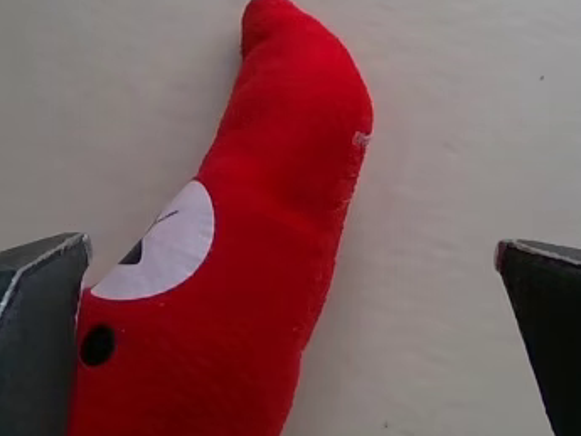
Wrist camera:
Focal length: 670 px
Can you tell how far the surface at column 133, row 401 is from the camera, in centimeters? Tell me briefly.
10.4 centimeters, roughly.
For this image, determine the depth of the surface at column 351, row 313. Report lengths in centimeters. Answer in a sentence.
The depth is 14.1 centimeters.
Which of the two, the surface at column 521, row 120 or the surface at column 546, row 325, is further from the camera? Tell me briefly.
The surface at column 521, row 120, by depth.
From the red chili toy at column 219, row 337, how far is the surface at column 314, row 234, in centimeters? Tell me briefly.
roughly 2.6 centimeters
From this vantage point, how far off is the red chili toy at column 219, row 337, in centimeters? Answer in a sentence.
The depth is 11.0 centimeters.
